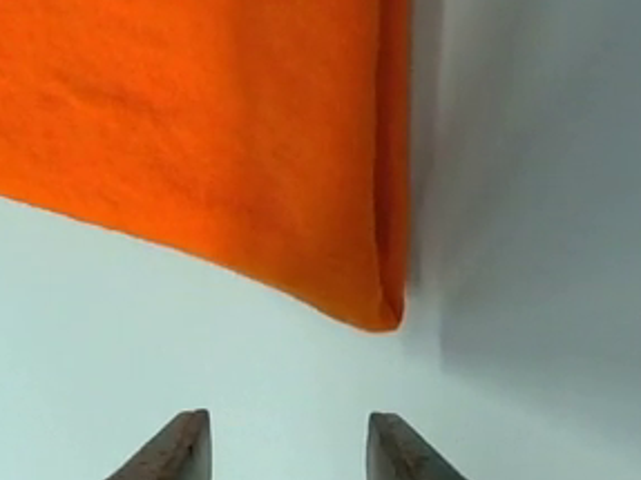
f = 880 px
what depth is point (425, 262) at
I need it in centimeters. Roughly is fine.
Its depth is about 15 centimeters.

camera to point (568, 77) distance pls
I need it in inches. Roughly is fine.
Approximately 5 inches.

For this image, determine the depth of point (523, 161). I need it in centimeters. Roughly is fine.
It's roughly 13 centimeters from the lens.

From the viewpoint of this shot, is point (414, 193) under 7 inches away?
yep

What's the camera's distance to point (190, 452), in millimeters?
It's 124 millimeters away.

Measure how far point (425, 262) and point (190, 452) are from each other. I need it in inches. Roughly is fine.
Best guess: 2 inches.

